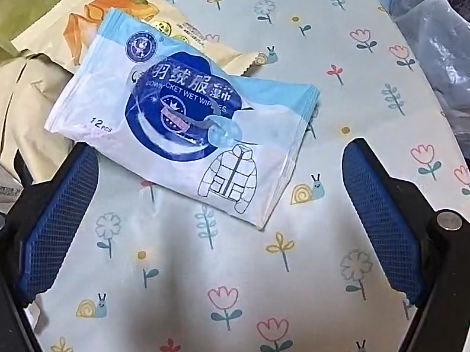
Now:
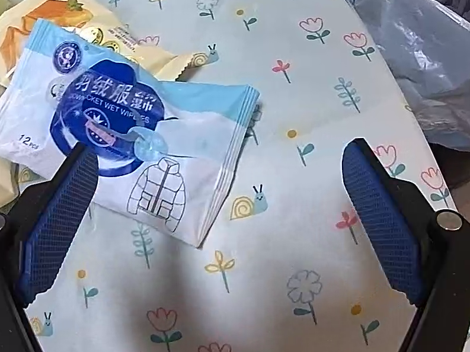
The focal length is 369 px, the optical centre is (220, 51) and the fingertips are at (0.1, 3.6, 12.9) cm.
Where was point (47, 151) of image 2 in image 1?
[121, 134]
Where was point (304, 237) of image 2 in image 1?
[355, 221]
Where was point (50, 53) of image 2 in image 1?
[123, 42]
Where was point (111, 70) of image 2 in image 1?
[188, 61]
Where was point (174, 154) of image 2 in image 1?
[247, 141]
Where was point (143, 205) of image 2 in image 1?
[214, 188]
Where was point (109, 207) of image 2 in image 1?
[178, 190]
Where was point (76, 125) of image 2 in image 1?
[151, 111]
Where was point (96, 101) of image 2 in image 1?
[175, 89]
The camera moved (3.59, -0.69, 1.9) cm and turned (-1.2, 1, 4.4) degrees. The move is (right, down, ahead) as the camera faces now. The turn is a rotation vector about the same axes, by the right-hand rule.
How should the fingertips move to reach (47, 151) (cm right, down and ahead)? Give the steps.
Match in image 1: (121, 134)
Lens distortion: too large to triangulate
Depth by eye: about 17.1 cm
Right of the camera: about -9.0 cm
Down from the camera: about 5.2 cm
Offset = (right, down, depth) - fingertips = (-9.0, 5.2, 17.1) - (0.1, 3.6, 12.9) = (-9.1, 1.6, 4.2) cm
Would closing now pinch that exact spot? no
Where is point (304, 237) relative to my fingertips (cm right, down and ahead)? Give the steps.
Match in image 1: (355, 221)
Lens distortion: too large to triangulate
Depth by eye: about 15.6 cm
Right of the camera: about 4.0 cm
Down from the camera: about 8.8 cm
Offset = (right, down, depth) - fingertips = (4.0, 8.8, 15.6) - (0.1, 3.6, 12.9) = (3.9, 5.2, 2.7) cm
Would closing now pinch that exact spot? no
